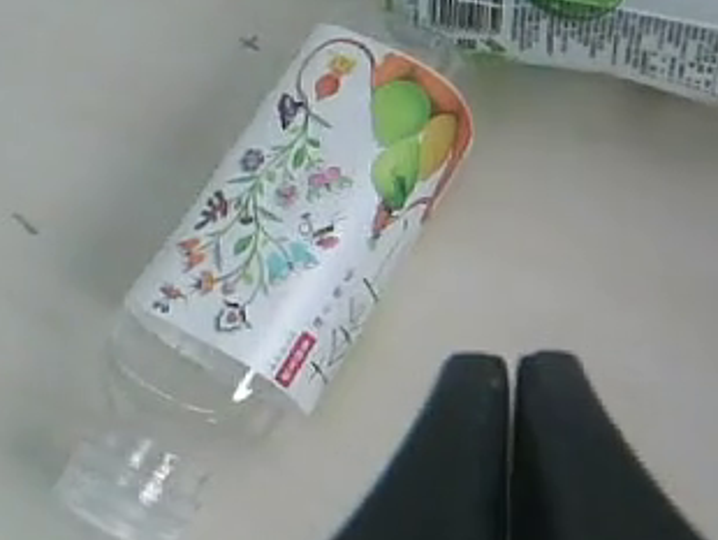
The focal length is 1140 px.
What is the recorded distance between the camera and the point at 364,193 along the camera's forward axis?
0.36m

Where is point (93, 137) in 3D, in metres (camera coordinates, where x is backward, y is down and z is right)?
(-0.454, -0.052, -0.101)

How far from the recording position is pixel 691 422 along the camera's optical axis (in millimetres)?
374

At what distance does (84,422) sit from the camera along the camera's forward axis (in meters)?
0.41

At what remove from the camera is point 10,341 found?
43.1 centimetres

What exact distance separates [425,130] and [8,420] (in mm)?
176

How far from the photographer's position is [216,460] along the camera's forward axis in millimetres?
404

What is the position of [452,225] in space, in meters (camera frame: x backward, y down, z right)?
(-0.414, -0.016, 0.034)

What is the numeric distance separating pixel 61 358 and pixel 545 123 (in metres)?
0.19

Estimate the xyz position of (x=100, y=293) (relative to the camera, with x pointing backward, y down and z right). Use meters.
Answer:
(-0.431, 0.007, -0.091)

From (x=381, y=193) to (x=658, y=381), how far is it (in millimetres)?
113

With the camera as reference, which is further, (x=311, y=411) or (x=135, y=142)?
(x=135, y=142)

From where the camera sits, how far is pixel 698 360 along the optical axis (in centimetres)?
38.1

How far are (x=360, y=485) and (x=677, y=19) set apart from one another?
0.607 feet

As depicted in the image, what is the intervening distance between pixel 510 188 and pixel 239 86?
0.381 feet

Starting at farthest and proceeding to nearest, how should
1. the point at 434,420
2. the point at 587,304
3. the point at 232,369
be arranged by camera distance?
the point at 587,304 → the point at 232,369 → the point at 434,420

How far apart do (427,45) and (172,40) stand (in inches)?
4.90

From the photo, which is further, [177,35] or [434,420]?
[177,35]

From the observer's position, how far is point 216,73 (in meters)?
0.45

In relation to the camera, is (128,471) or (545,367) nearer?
(545,367)

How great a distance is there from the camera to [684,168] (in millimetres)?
404

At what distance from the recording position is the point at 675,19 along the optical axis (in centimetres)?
36.0

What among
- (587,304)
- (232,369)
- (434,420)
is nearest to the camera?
(434,420)
